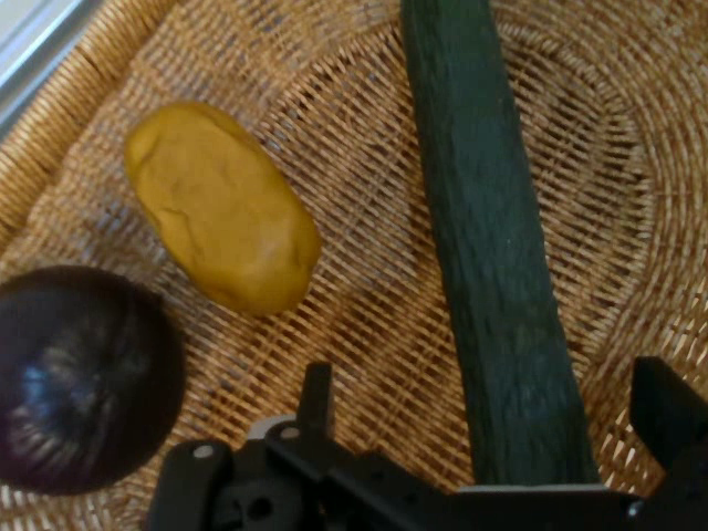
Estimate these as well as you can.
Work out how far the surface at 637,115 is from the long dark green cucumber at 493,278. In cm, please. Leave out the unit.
11.5
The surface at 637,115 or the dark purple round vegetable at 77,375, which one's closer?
dark purple round vegetable at 77,375
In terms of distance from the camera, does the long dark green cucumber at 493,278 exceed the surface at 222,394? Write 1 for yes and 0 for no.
0
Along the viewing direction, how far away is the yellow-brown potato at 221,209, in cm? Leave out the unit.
23.8
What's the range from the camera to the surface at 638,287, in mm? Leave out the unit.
264
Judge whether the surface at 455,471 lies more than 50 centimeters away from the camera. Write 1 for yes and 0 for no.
0
